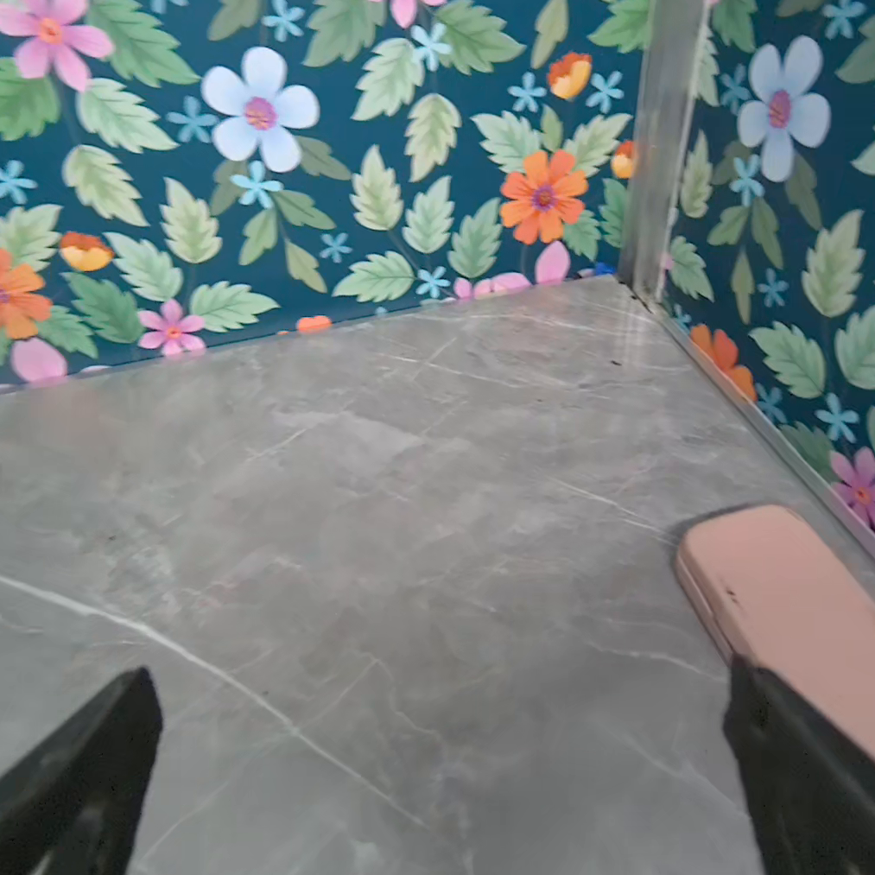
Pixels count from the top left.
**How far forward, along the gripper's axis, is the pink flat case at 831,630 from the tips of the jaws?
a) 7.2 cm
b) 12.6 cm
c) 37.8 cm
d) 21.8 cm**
b)

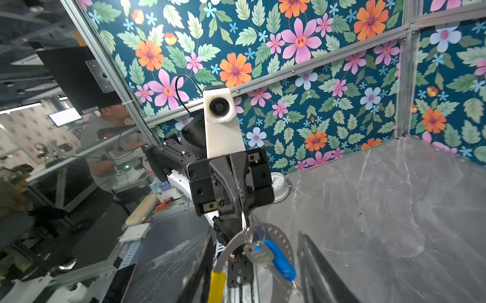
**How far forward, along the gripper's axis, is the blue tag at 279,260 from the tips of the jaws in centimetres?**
1.1 cm

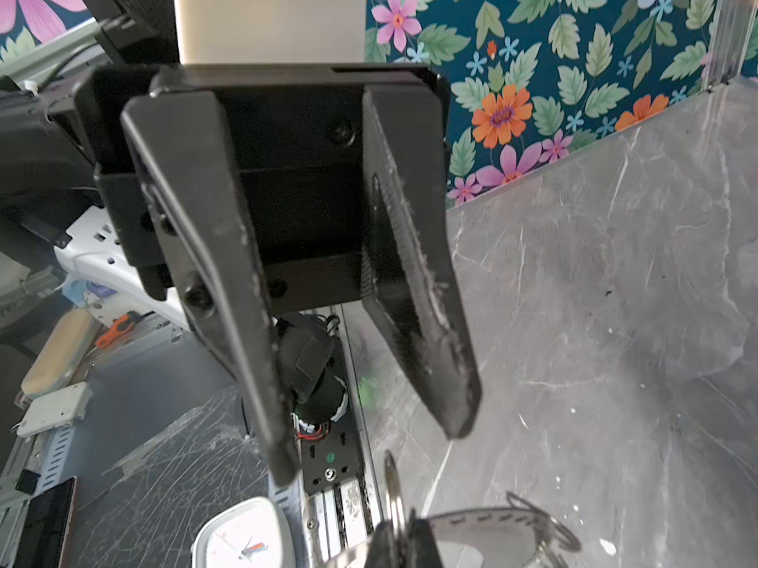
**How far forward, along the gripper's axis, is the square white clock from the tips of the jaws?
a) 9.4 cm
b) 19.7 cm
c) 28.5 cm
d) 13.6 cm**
b)

